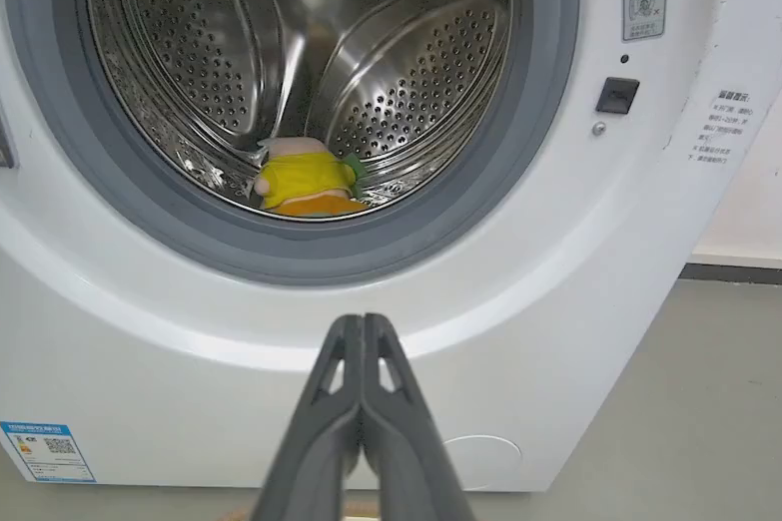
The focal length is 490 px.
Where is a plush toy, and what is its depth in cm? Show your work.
Location: (303, 184)
Endpoints: (258, 176), (357, 176)
Apparent span = 357 - 258 = 99 px
Real span: about 11.5 cm
Depth = focal length * real span / apparent span = 490 * 11.5 / 99 = 56.9 cm
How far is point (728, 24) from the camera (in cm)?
26.9
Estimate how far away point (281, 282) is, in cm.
40.0
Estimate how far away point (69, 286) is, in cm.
38.0
